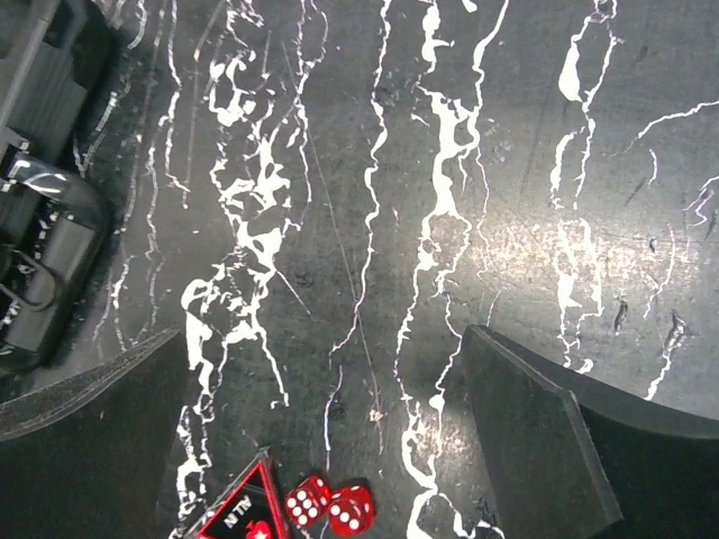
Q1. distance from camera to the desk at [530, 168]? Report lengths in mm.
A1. 235 mm

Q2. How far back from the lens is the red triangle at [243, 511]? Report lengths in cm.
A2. 25.4 cm

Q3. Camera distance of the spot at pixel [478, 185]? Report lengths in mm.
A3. 241 mm

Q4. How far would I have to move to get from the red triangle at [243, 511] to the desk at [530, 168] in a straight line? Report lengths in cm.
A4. 22.8 cm

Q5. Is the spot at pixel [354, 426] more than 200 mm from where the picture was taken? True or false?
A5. true

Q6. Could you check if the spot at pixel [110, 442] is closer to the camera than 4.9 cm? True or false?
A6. false

